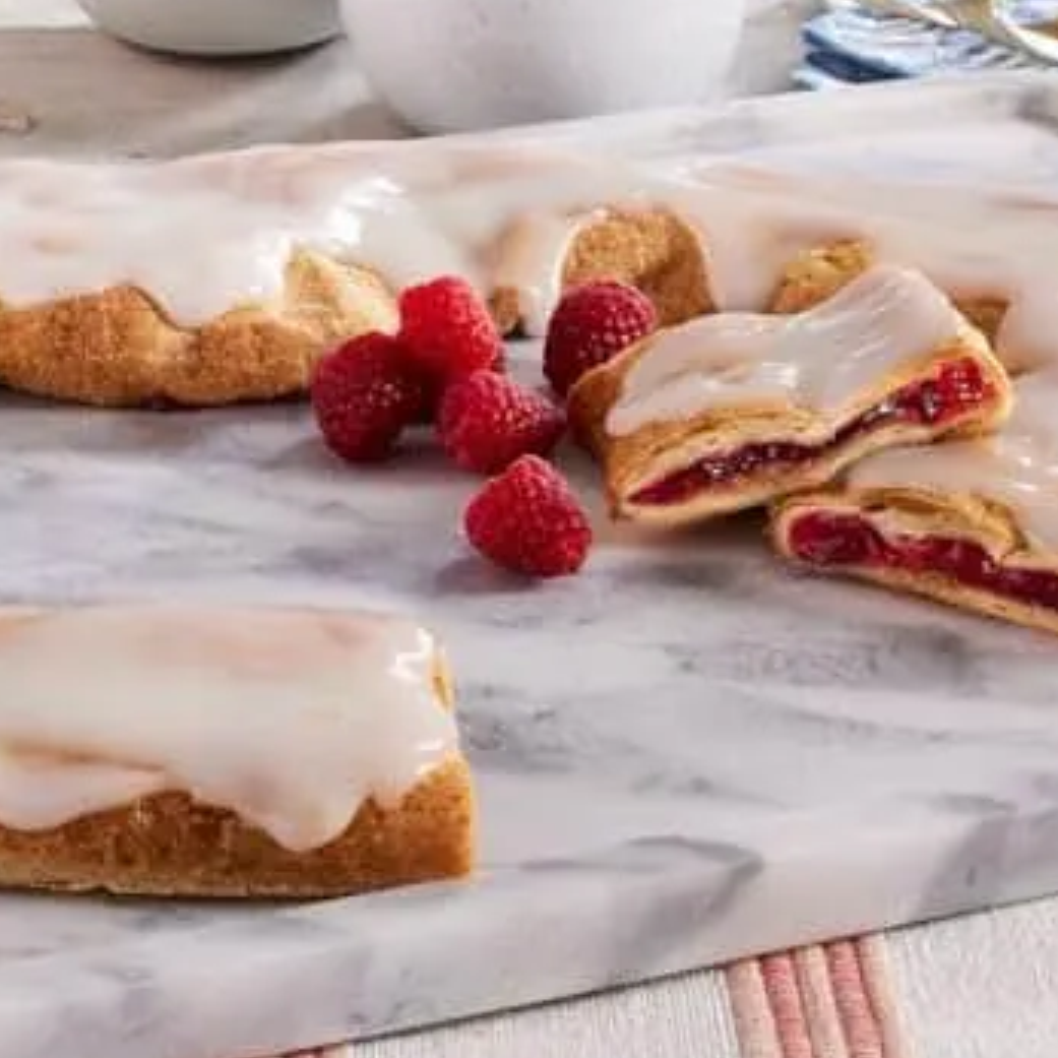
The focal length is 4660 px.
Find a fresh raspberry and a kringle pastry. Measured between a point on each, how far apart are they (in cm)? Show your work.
Fresh raspberry: pixel (364, 397), depth ≈ 89.8 cm
Kringle pastry: pixel (785, 397), depth ≈ 86.4 cm
Offset across the image ≈ 7.8 cm
Depth offset = 89.8 - 86.4 = 3.4 cm
Straight-line distance = sqrt(offset across the image^2 + depth offset^2) = sqrt(7.8^2 + 3.4^2) = 8.5 cm
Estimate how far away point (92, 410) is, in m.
0.926
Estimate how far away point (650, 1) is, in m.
1.047
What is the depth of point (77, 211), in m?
0.940
